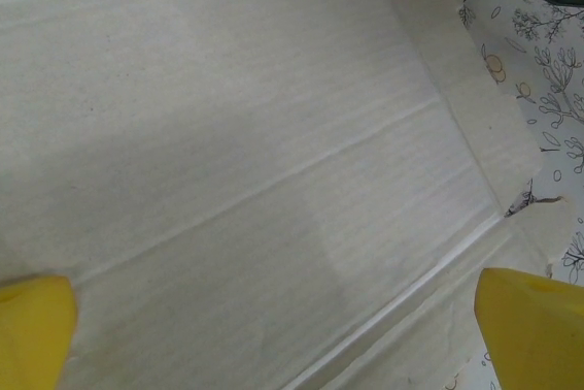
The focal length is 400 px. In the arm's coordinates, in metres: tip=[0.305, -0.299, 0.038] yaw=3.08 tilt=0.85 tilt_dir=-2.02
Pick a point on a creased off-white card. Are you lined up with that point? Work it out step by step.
Creased off-white card: pixel (219, 124)
Spot straight below the gripper: (240, 289)
Gap right in the picture ≈ -0.007 m
Gap up in the picture ≈ 0.049 m
Picture right, in the arm's axes = (cos(yaw), sin(yaw)) = (cos(3.08), sin(3.08)) = (-0.998, 0.062)
Picture up, in the arm's axes = (-sin(yaw), cos(yaw)) = (-0.062, -0.998)
Move = gap right × picture right + gap up × picture up = -0.007 × (-0.998, 0.062) + 0.049 × (-0.062, -0.998) = (0.004, -0.049) m
Goal = tip + move = (0.305, -0.299) + (0.004, -0.049) = (0.309, -0.348) m
Length of the move = √(0.004² + (-0.049)²) = 0.049 m
Lined up (within 0.02 m)? 0.049 ≥ 0.02, so no
